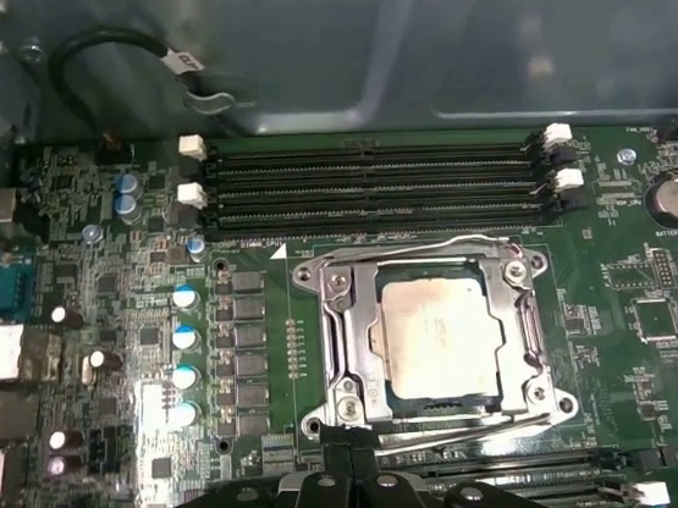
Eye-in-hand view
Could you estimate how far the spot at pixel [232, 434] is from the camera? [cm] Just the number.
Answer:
16.9
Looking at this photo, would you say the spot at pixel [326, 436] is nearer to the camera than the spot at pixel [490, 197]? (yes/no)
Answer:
Yes
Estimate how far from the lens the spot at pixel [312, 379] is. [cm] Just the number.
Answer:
17.9
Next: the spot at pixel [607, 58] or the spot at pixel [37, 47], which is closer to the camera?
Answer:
spot at pixel [37, 47]
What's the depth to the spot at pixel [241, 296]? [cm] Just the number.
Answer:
18.4
